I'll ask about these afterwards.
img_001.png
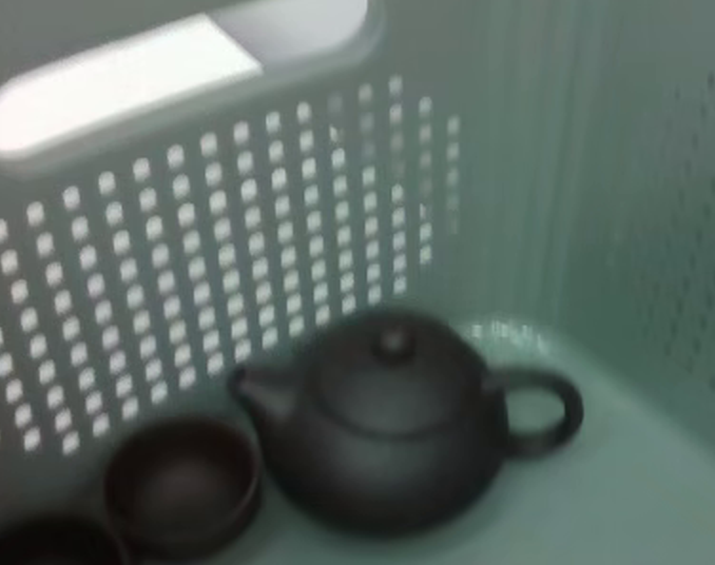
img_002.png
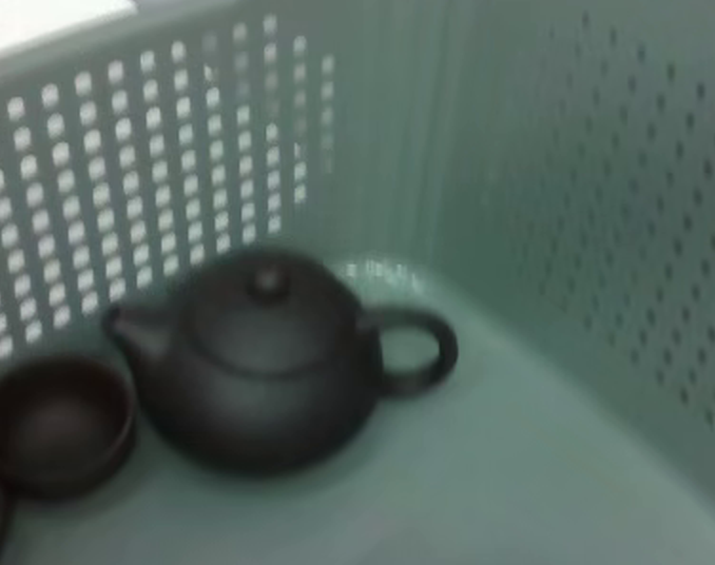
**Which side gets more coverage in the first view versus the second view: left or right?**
left

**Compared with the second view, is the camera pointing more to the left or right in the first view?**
left

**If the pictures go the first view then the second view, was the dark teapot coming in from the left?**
no

